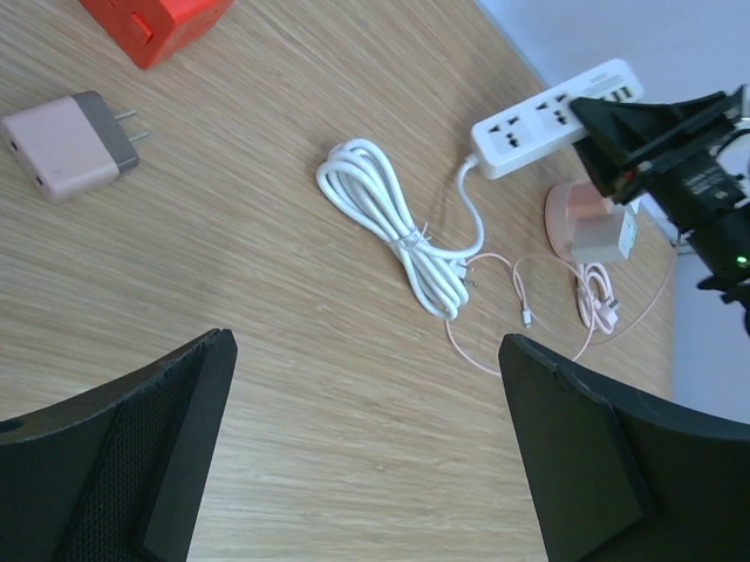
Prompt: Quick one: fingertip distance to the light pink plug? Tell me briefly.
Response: About 17.9 centimeters from the light pink plug.

